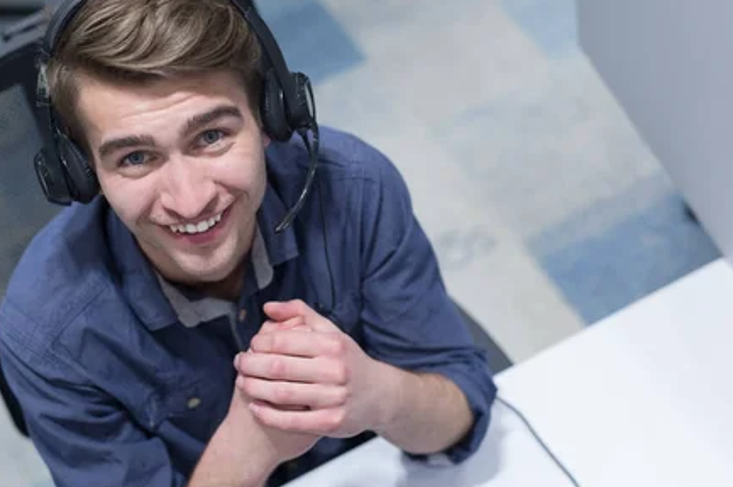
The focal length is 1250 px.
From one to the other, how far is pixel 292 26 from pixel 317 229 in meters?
1.60

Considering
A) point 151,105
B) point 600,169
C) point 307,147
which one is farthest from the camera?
point 600,169

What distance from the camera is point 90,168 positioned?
1102 millimetres

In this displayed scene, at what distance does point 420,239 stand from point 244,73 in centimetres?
30

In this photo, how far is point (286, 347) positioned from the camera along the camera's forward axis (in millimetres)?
1084

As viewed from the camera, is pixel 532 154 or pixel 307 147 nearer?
pixel 307 147

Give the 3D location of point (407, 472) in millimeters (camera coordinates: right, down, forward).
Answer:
(41, 234, 1272)

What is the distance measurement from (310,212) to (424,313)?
6.3 inches

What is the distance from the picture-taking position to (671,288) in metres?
1.37

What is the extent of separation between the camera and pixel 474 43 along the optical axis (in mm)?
2663

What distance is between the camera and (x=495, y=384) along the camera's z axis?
1303 millimetres

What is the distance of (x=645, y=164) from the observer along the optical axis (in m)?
2.38

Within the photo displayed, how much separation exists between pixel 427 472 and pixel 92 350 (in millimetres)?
360

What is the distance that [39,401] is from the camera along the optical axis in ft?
3.85

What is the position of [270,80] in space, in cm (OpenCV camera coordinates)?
(-9, -15, 110)

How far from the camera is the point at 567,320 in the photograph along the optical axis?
2222mm

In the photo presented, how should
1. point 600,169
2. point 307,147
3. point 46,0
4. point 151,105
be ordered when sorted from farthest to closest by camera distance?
point 46,0 > point 600,169 > point 307,147 > point 151,105

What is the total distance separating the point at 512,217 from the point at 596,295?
0.23 m

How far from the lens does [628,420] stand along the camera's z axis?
1.27 m

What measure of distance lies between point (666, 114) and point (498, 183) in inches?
33.9

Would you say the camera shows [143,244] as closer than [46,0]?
Yes

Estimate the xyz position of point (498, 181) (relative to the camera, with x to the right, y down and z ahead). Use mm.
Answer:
(256, -120, 2424)

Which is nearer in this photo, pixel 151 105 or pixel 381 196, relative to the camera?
pixel 151 105
